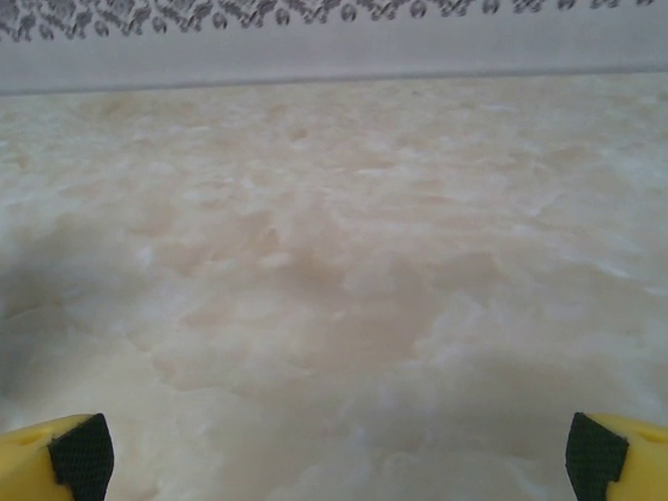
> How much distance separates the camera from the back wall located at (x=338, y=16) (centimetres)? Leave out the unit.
41
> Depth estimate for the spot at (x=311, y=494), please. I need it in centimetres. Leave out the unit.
18
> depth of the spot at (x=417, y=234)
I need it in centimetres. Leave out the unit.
27
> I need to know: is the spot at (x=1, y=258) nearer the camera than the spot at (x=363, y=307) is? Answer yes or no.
No.
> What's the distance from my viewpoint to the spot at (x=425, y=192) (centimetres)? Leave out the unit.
30
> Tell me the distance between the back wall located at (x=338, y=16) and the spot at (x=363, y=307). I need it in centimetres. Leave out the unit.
29
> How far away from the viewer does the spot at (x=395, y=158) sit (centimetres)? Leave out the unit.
32
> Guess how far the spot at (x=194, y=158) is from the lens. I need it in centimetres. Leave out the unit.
35
